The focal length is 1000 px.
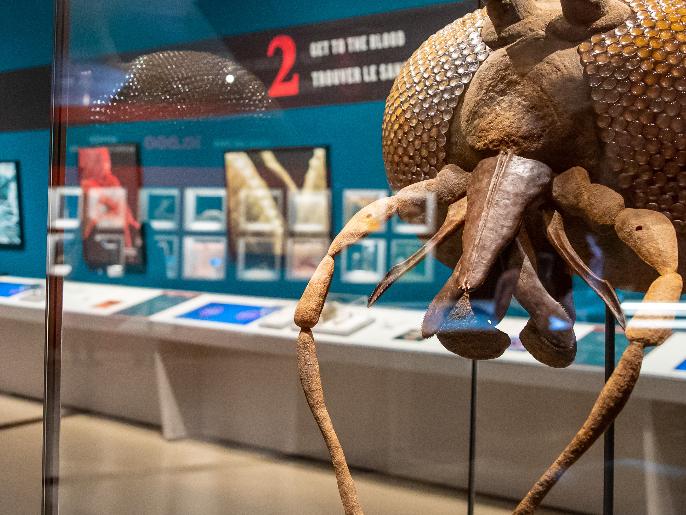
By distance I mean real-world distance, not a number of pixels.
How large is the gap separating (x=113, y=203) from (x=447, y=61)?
0.71 metres

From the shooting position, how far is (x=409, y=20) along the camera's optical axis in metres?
1.27

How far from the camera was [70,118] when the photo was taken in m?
1.41

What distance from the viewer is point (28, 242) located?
421cm

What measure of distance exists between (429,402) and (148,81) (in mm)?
620

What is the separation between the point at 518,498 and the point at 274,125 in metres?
0.59

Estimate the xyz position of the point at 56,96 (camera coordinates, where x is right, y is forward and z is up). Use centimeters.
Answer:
(-42, 141, 23)

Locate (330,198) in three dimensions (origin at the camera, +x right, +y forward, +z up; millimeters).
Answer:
(-20, 1375, 81)

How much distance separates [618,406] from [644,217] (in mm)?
160

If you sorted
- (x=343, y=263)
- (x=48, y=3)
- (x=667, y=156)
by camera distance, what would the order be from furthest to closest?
(x=48, y=3) > (x=343, y=263) > (x=667, y=156)

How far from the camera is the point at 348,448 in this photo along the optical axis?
4.52 feet

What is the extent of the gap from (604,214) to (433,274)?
421mm

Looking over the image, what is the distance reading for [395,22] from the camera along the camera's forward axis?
1281mm

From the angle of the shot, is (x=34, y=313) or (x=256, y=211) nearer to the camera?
(x=256, y=211)

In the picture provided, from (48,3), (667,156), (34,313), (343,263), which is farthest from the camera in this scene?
(48,3)

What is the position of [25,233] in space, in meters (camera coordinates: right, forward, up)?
(-1.39, 4.23, 0.11)

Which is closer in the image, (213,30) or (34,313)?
(213,30)

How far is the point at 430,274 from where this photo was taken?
1.24 meters

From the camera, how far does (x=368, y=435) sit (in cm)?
141

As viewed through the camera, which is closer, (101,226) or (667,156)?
(667,156)

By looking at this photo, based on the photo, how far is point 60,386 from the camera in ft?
4.61

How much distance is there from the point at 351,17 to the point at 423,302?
0.38m

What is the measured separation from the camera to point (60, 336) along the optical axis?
55.5 inches
